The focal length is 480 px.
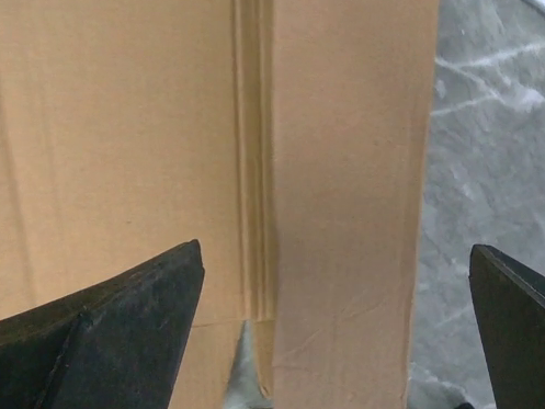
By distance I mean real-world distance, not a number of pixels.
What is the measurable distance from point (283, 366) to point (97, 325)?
0.248 ft

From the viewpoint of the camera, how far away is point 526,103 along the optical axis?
0.242 m

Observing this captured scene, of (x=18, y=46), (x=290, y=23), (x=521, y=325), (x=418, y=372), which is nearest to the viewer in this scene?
(x=521, y=325)

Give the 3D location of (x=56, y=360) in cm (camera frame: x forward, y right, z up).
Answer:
(8.3, -3.4, -2.5)

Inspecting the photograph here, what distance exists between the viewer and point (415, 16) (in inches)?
5.16

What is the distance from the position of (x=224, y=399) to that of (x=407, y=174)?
17.6 cm

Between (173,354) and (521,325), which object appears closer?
(521,325)

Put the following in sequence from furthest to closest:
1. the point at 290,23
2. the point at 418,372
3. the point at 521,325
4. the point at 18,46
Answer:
1. the point at 418,372
2. the point at 18,46
3. the point at 290,23
4. the point at 521,325

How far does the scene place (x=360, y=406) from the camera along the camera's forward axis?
6.45 inches

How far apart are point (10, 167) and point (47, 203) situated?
0.78 inches

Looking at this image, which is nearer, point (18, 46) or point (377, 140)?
point (377, 140)

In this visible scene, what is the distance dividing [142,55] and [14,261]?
104mm

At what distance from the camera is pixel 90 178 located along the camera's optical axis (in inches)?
8.65

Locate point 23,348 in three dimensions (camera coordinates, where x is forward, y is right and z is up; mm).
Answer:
(77, -36, -21)

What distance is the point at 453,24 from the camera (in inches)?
8.84

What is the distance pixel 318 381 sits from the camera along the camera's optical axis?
0.519 ft

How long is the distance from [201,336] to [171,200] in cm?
7.0

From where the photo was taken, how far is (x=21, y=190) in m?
0.217

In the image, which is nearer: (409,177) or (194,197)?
(409,177)

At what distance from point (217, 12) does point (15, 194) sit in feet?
0.372

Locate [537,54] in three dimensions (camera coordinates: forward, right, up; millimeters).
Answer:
(236, 143, 82)

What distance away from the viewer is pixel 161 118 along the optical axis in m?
0.217

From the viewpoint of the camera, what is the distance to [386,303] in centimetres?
15.4
